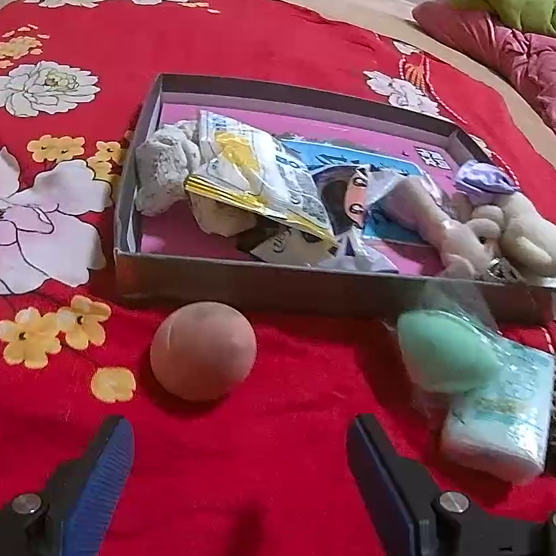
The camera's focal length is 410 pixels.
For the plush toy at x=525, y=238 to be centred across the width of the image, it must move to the left.
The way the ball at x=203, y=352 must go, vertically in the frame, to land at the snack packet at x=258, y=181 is up.
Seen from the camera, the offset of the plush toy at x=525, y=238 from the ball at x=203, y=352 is 177 mm to the right, 57 mm up and 40 mm forward.
